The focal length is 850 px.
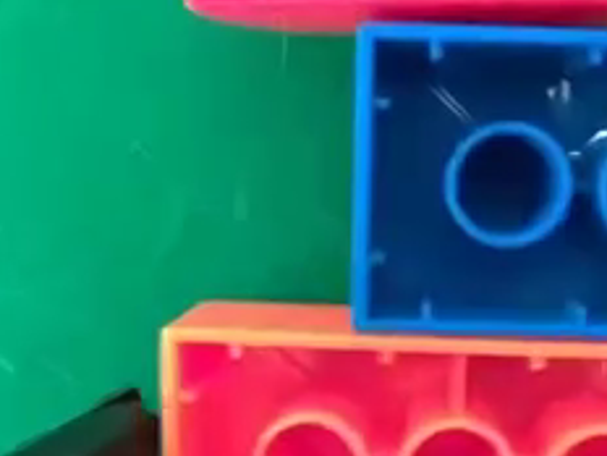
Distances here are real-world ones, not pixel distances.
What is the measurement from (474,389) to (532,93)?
0.036 metres

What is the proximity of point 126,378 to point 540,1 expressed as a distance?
0.250 feet

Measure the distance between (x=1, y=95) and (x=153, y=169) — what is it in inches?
0.93

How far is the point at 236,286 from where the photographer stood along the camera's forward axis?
121mm

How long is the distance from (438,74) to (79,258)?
5.8 centimetres

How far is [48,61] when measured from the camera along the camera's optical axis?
0.121 m

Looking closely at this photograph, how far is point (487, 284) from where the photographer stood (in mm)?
101

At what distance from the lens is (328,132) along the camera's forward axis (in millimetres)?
118

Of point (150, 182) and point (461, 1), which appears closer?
point (461, 1)

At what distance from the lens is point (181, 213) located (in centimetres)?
12.1

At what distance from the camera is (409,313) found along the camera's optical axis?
99 mm

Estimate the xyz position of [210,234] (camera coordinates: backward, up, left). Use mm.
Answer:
(-121, -1, 13)

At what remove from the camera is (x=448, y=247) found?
10.1 cm

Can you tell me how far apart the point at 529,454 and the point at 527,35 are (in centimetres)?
4.9

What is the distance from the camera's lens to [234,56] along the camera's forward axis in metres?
0.118

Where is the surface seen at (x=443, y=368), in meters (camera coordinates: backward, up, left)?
(-0.103, -0.017, -0.017)

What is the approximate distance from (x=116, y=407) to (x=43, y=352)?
29 mm

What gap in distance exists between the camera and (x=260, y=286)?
12.1cm

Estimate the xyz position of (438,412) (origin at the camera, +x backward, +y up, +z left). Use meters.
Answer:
(-0.099, -0.022, -0.016)
